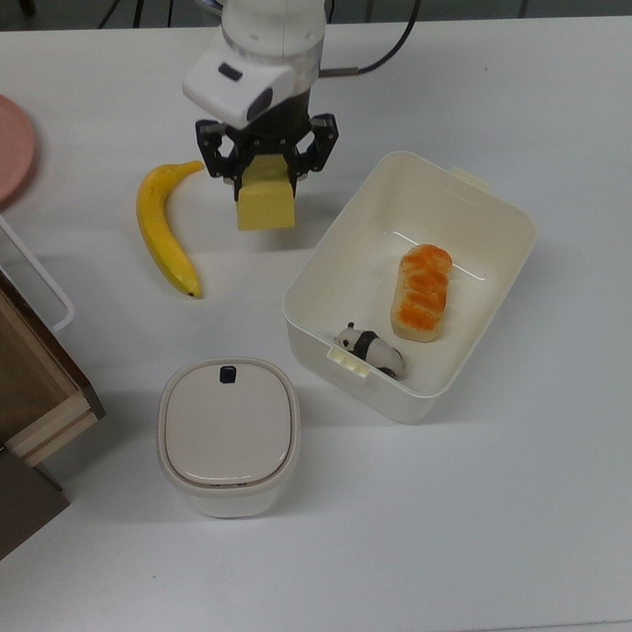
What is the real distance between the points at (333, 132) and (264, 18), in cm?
17.6
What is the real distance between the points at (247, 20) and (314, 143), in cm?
19.8
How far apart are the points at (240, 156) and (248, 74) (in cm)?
14.2
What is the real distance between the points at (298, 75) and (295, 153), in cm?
12.5
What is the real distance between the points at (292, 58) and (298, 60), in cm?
0.6
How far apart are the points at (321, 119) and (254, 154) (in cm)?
7.5
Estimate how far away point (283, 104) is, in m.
0.70
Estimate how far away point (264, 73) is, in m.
0.64
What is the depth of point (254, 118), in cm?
70.9
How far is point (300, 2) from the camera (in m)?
0.60
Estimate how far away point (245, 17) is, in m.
0.62
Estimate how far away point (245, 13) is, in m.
0.62
